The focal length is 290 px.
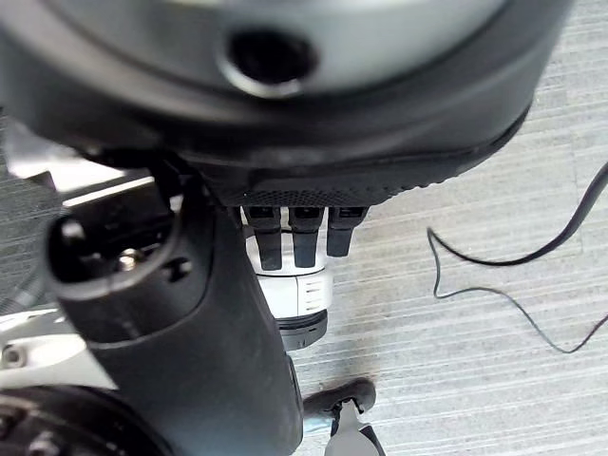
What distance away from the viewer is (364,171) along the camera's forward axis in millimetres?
72

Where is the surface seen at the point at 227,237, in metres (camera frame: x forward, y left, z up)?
(0.069, 0.018, 0.000)

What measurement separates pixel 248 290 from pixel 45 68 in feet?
0.185

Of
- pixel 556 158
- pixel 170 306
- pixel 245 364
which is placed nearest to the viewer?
pixel 170 306

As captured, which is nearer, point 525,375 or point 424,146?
point 424,146

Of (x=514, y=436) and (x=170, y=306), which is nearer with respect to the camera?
(x=170, y=306)

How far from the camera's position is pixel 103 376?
0.094 m

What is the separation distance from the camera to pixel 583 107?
1.908 feet

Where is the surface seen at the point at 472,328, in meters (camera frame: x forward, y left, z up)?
(0.651, -0.383, -0.202)

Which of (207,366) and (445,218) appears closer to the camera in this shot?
(207,366)

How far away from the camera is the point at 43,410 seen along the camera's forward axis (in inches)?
3.45

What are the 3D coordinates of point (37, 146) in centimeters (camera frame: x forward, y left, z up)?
(5.2, 4.8, 1.7)

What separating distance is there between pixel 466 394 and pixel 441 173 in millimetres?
787

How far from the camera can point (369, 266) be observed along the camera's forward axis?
643mm

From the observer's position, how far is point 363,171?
0.072 metres

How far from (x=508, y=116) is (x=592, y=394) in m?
0.964

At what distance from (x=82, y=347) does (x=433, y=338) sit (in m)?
0.699

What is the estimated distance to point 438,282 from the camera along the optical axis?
64.1 centimetres

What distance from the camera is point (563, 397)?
669 mm

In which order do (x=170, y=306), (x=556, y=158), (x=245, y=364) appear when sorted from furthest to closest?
1. (x=556, y=158)
2. (x=245, y=364)
3. (x=170, y=306)

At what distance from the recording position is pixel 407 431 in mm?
682

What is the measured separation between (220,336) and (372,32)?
6.6 centimetres

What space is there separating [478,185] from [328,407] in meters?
0.574
